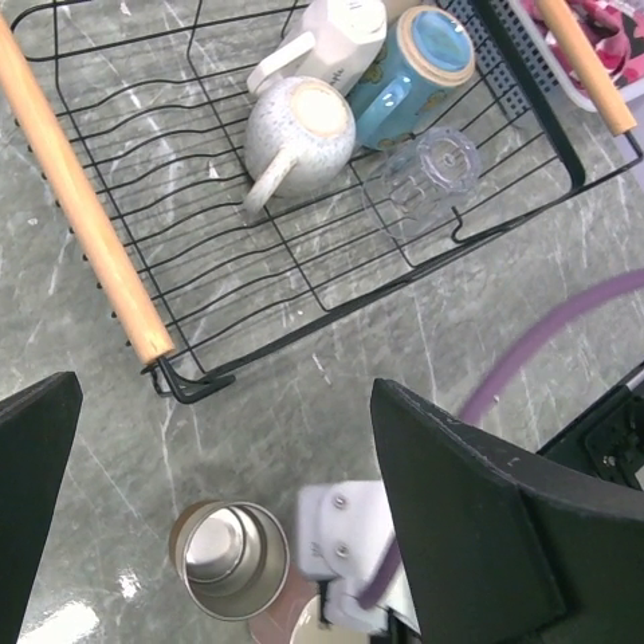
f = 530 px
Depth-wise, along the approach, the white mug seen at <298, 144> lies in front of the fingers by 12.3 inches.
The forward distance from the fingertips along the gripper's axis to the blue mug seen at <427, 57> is 15.5 inches.
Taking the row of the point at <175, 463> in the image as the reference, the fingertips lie above it.
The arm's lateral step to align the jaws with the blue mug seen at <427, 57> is 6.3 inches to the right.
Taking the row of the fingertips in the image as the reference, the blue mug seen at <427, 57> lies above it.
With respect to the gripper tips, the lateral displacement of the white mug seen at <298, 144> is 1.8 inches to the right.
